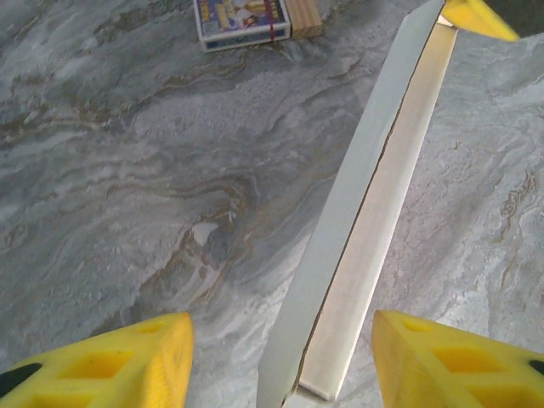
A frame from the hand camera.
<question>What depth would a depth sensor at the camera report for the point at <275, 27>?
a) 319mm
b) 70mm
c) 150mm
d) 680mm</question>
<answer>a)</answer>
<question>220mm: is the point at <67, 187> farther than that from the camera?
a) Yes
b) No</question>
<answer>a)</answer>
<question>how far between the point at <67, 187> and the small packet located at <247, 17>
a) 81mm
b) 48mm
c) 231mm
d) 136mm</question>
<answer>c)</answer>
<question>depth of the small packet located at <247, 17>
a) 108mm
b) 322mm
c) 63mm
d) 187mm</question>
<answer>b)</answer>
<question>Find the distance between the point at <475, 110> and the camera.
a) 518mm
b) 312mm</question>
<answer>b)</answer>
<question>How far does the point at <60, 207> lie from the point of view of this shot?
a) 287mm
b) 50mm
c) 89mm
d) 160mm</question>
<answer>a)</answer>
<question>What distance separates the point at <275, 27> from the point at <33, 295>?
a) 187mm
b) 317mm</question>
<answer>b)</answer>
